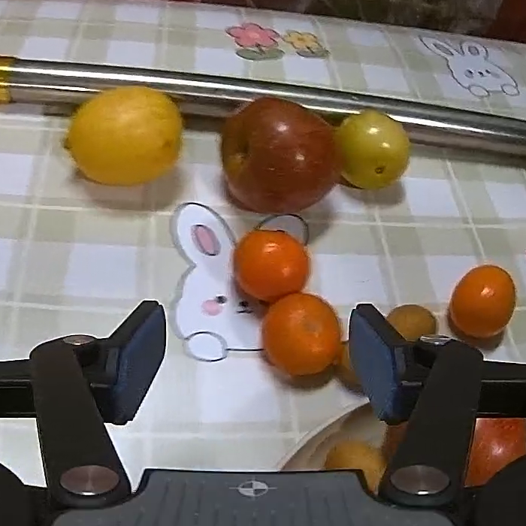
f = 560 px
If the photo were rotated 180 degrees, which side of the lemon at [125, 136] would the dark apple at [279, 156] be on, right or left? Return JSON.
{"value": "left"}
If the robot turns its camera a little to the left, does the lemon move toward the middle of the view? Return JSON.
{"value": "yes"}
